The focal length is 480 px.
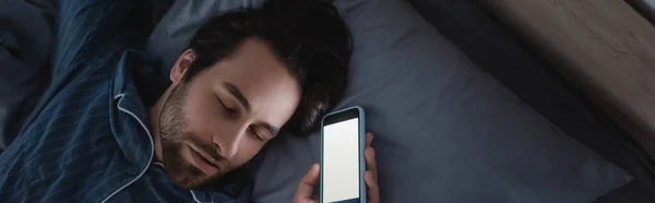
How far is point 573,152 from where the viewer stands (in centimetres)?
72

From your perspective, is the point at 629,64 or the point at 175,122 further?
the point at 175,122

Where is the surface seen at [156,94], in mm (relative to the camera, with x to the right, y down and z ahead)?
(-368, -15, 1023)

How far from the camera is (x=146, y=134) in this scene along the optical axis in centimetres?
88

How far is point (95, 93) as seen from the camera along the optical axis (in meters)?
0.97

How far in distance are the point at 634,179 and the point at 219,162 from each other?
2.19 feet

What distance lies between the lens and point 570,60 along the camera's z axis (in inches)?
28.9

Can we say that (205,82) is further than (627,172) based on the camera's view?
Yes

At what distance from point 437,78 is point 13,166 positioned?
2.51 ft

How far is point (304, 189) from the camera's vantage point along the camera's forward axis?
82 centimetres

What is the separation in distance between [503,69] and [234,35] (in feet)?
1.67

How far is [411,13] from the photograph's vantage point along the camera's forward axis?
0.89m

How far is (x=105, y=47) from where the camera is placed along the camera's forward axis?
1033 mm

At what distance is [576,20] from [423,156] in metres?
0.33

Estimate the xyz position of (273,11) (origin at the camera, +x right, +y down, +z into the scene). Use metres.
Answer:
(-0.11, -0.18, 0.96)

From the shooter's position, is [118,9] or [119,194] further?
[118,9]

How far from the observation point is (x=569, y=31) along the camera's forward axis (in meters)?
0.61

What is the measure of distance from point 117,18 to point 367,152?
65 cm

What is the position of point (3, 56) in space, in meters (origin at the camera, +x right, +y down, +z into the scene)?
(-0.65, -0.09, 0.95)

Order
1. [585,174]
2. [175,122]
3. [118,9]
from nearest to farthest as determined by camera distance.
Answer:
[585,174] → [175,122] → [118,9]

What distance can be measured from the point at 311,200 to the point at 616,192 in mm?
471

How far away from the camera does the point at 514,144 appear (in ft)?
2.41

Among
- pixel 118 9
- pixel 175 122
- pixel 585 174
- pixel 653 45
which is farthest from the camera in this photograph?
pixel 118 9
